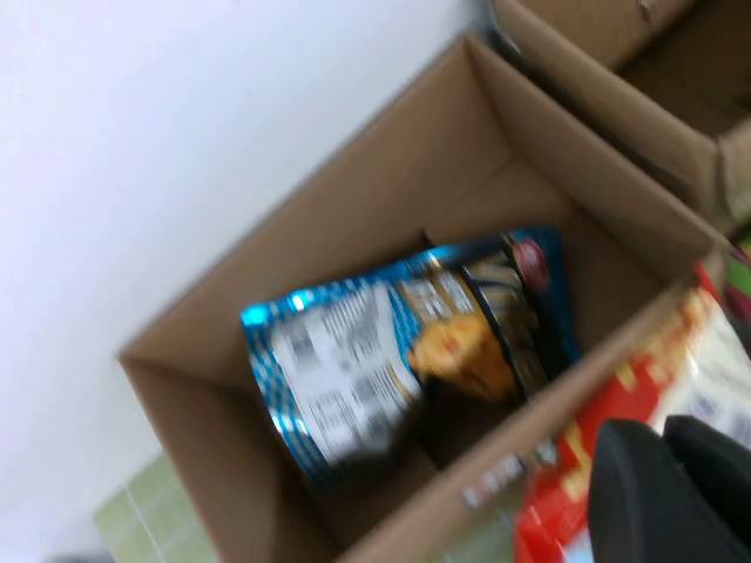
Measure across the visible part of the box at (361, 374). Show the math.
Physical size ≈ 30.4 cm
Edge pixels: (202, 521), (608, 146)
Size in pixels = √((608 - 202)² + (521 - 146)²) = 553 px
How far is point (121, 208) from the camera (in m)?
0.401
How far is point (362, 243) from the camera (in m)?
0.547
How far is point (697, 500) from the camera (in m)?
0.085
